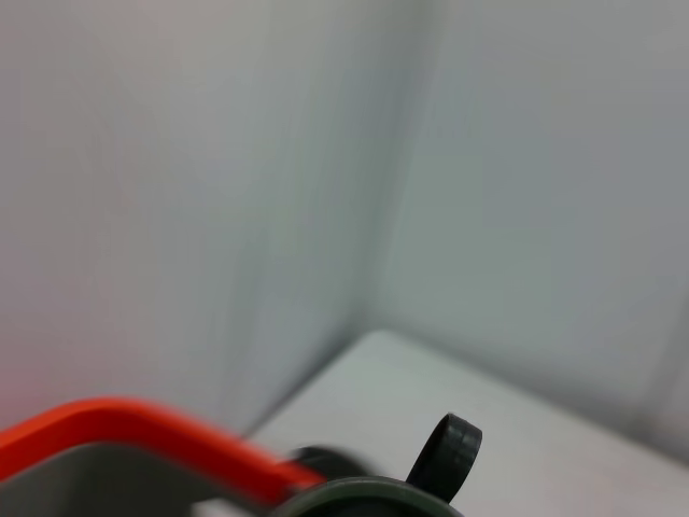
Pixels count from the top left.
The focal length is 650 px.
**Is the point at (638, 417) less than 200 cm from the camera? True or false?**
true

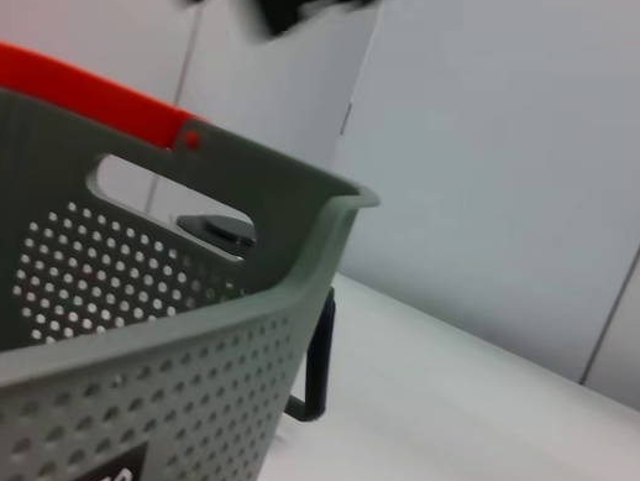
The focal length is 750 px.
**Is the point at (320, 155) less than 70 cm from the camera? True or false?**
false

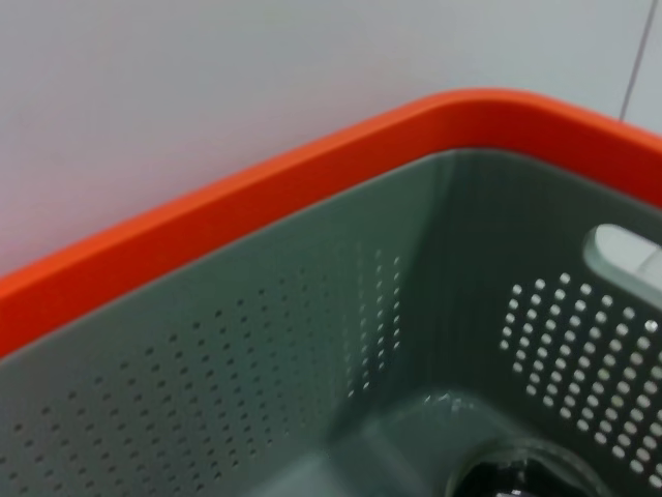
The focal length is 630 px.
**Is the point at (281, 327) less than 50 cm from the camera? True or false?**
true

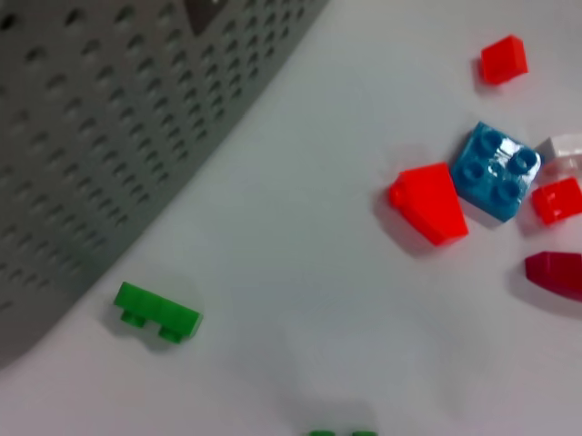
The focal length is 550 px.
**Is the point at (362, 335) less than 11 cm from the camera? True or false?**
false

